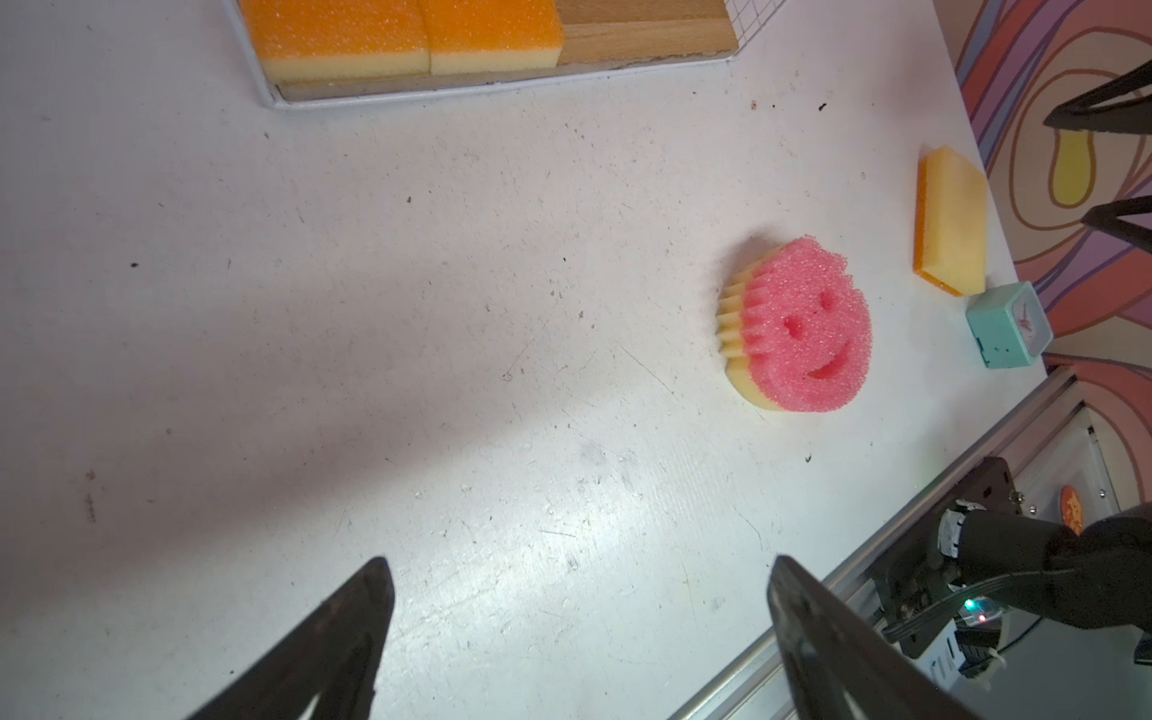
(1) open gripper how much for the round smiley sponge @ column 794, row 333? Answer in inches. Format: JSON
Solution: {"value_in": 4.1}
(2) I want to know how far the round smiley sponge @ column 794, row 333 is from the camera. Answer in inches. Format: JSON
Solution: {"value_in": 10.2}
